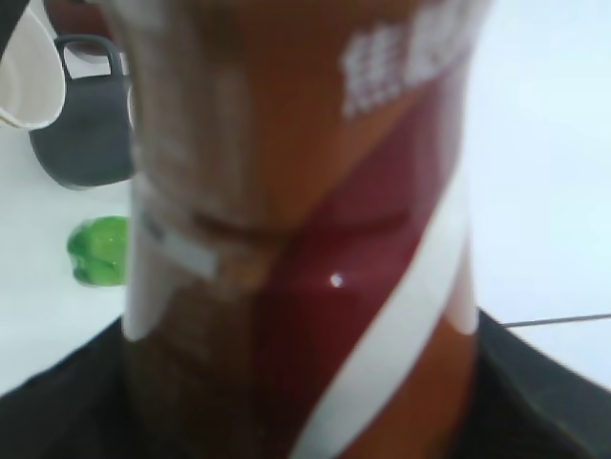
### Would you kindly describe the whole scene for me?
A brown container with red and white markings fills the middle of the view, out of focus, with dark gripper parts on either side at the bottom. Behind it on a white surface are a dark grey mug, a white cup-like item and a shiny green object. The right side is mostly bare white, apart from a thin dark line.

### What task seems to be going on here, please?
The gripper seems to be holding or grasping a brown container.

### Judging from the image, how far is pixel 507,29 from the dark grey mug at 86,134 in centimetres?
42.7

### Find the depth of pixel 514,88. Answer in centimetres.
50.6

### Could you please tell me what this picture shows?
It shows a close-up, blurry brown container with a dark red and white diagonal band, held above a white surface with some cups and a green object behind it.

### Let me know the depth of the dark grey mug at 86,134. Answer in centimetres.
35.1

